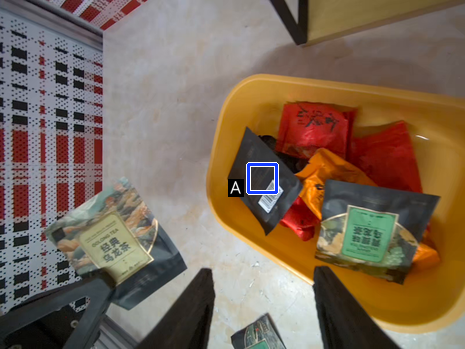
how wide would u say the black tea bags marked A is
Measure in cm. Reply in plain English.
My estimate is 9.2 centimetres.

